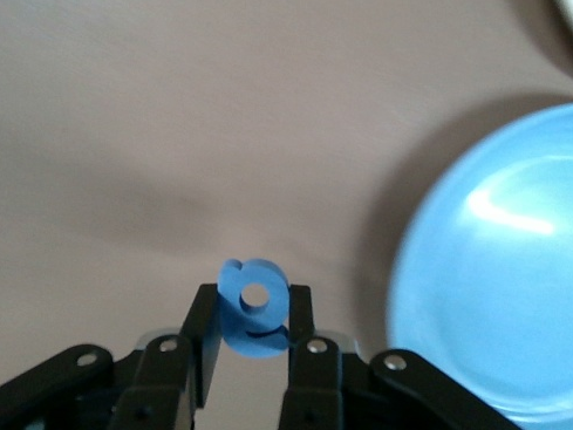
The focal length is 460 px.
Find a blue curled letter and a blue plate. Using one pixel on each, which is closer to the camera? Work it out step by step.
Blue curled letter: pixel (253, 330), depth ≈ 15.3 cm
Blue plate: pixel (522, 282), depth ≈ 24.5 cm
Depths: 15.3 < 24.5
Closer: blue curled letter
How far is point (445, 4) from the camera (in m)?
0.225
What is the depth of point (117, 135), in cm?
21.6
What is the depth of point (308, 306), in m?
0.146
